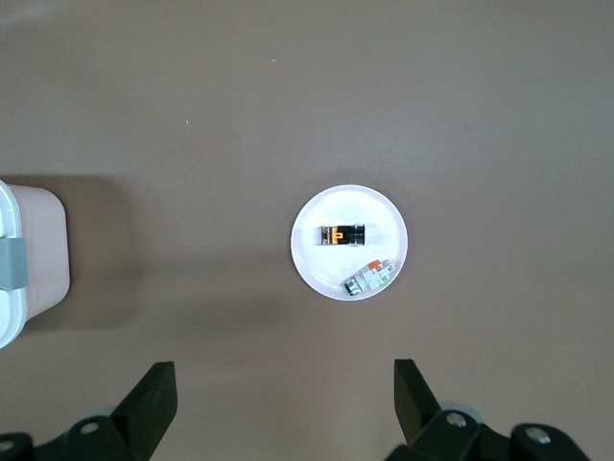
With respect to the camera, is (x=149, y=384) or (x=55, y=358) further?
(x=55, y=358)

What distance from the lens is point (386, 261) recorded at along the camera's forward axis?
0.600 m

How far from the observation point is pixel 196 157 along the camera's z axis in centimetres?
59.5

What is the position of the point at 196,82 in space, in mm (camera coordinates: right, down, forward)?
(-178, -236, 582)

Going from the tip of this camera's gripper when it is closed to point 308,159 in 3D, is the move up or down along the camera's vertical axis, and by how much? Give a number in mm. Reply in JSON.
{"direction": "up", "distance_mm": 175}

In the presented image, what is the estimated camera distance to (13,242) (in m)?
0.462

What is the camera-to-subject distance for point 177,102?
23.07 inches

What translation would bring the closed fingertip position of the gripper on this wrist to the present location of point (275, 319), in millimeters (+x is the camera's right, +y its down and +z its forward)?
(-45, 86, 455)

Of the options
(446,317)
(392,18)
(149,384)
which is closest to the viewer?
(149,384)

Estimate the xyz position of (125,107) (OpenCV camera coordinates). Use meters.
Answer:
(-0.294, -0.199, 0.588)

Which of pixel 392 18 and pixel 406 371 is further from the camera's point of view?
pixel 392 18

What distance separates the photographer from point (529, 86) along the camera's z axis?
57.5 centimetres

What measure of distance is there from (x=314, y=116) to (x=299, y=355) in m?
0.393

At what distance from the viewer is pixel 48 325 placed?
2.055 ft

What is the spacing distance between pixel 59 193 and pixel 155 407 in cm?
60.5

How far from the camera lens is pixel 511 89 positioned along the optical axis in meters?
0.576

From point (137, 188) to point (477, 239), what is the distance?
21.97 inches

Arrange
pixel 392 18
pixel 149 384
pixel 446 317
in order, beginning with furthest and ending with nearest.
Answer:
pixel 446 317
pixel 392 18
pixel 149 384

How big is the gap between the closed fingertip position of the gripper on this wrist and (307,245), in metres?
0.441

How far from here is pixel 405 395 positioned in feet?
0.430

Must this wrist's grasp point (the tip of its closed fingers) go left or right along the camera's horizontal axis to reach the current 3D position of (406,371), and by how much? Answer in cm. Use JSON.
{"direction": "right", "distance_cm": 4.6}

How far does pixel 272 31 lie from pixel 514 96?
0.391m

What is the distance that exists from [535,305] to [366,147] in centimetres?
38.3

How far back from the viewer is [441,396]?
0.628m

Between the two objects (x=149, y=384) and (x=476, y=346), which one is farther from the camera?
(x=476, y=346)

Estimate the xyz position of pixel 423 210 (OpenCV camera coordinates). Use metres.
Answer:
(0.184, -0.034, 0.598)

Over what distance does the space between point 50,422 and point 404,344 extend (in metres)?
0.629
